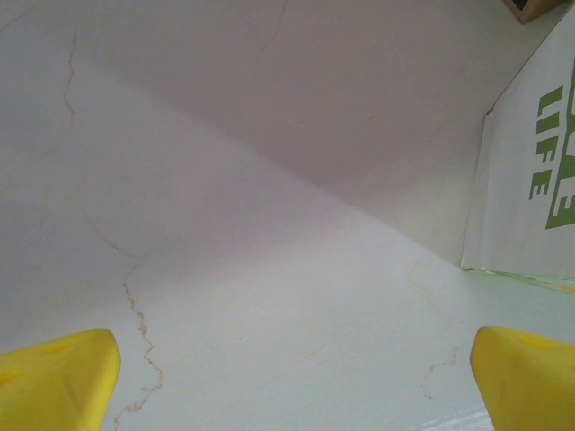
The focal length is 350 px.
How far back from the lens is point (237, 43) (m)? Around 0.294 m.
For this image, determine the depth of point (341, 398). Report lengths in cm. It's 23.5 cm away.
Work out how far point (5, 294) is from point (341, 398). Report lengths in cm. Somewhere around 29.6 cm.
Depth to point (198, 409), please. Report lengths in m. It's 0.254 m away.
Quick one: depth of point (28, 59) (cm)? About 34.2 cm from the camera.
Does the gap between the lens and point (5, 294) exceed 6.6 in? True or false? True
